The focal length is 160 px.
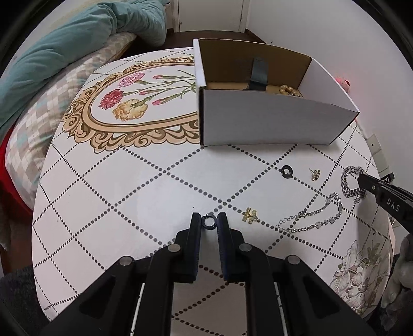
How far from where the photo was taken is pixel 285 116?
0.12 metres

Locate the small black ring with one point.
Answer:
(209, 219)

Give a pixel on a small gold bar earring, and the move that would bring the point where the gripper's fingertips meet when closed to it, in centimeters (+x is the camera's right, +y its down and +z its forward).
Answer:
(315, 175), offset (12.1, -3.5, 1.8)

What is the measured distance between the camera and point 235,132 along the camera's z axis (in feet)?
0.46

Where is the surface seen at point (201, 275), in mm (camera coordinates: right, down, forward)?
(-5, 80, 110)

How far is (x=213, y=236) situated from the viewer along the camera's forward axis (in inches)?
4.87

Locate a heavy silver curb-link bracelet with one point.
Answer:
[348, 181]

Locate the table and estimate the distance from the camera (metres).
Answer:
[129, 207], 0.130 metres

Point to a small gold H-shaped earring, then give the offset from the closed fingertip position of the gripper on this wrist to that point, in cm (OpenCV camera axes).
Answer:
(250,215), offset (3.7, 0.0, 0.1)

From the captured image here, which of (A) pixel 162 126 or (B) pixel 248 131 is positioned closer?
(B) pixel 248 131

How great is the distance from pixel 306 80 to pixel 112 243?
32.7 centimetres

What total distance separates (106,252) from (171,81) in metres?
0.23

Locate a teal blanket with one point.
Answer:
(65, 51)

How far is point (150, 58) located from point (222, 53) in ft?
0.58

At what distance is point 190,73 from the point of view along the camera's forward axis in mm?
212

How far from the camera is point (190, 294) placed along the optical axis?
10.3 centimetres

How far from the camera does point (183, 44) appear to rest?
1.16 metres

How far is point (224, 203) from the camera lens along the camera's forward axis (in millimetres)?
135

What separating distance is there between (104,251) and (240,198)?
0.14 m

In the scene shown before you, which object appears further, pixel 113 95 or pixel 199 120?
pixel 113 95

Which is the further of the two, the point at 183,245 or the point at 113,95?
the point at 113,95

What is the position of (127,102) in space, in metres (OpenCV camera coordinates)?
(-0.111, -0.101, 0.183)

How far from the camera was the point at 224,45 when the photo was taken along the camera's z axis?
147mm
